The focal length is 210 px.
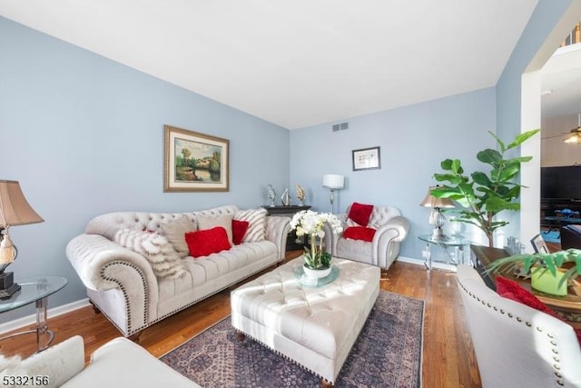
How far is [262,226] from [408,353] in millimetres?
1972

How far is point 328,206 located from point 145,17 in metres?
3.56

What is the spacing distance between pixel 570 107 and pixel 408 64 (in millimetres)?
3761

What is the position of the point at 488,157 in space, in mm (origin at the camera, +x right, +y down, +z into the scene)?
(1735, -318, 1825)

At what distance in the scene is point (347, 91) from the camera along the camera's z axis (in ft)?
9.41

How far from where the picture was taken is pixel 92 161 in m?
2.06

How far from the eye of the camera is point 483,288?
0.73 m

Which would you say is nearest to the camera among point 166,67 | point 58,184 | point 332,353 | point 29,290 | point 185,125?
point 332,353

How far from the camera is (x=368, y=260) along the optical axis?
2.79m

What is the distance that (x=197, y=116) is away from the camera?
293 cm

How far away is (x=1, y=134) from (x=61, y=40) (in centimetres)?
99

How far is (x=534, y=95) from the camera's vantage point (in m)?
1.74

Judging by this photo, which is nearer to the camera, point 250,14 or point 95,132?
point 250,14

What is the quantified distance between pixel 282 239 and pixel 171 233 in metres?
1.36

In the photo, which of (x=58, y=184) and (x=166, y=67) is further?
(x=166, y=67)

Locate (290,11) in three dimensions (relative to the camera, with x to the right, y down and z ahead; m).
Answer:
(0.00, -1.39, 1.58)

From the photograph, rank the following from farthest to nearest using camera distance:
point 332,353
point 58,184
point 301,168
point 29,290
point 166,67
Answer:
1. point 301,168
2. point 166,67
3. point 58,184
4. point 29,290
5. point 332,353

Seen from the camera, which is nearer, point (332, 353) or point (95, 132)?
point (332, 353)

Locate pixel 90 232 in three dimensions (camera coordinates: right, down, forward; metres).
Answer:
(-1.88, 0.36, 1.96)

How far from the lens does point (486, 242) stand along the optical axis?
9.17 feet

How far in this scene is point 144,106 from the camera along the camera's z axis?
2418 millimetres

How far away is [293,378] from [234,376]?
0.36 m

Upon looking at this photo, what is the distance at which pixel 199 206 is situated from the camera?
2.99m
